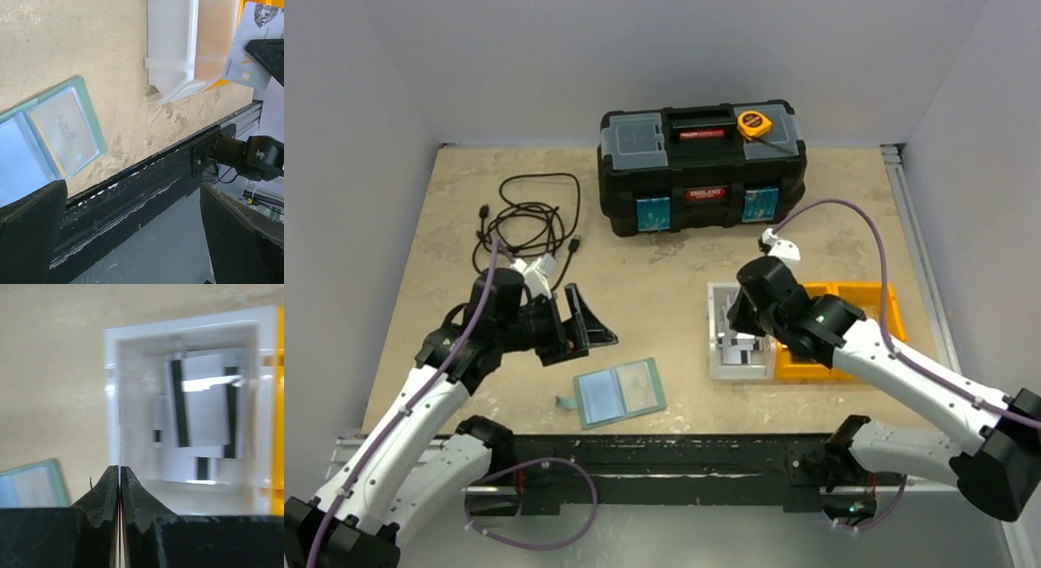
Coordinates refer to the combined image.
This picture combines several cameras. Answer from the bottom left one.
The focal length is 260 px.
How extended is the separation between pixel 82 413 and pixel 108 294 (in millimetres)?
133

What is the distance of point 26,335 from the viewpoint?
1.012 ft

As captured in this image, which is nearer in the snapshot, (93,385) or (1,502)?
(93,385)

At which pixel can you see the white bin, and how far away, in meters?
[110, 385], 0.203 meters

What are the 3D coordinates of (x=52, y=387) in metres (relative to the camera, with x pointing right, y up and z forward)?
(-0.109, 0.046, 0.306)

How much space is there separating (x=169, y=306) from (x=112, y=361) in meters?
0.105

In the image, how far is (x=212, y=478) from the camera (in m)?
0.258

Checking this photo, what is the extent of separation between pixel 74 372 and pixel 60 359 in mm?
25

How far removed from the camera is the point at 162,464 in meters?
0.271

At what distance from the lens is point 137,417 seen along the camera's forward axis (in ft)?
0.801

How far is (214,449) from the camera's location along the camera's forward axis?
9.90 inches

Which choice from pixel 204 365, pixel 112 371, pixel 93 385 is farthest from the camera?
pixel 93 385

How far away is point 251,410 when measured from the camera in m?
0.230

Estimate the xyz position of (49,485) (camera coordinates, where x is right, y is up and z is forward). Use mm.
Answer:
(-118, -76, 320)

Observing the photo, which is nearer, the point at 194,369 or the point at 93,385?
the point at 194,369

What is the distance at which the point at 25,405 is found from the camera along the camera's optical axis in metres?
0.319

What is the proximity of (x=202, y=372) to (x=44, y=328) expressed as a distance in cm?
19.4

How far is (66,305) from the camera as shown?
290 millimetres
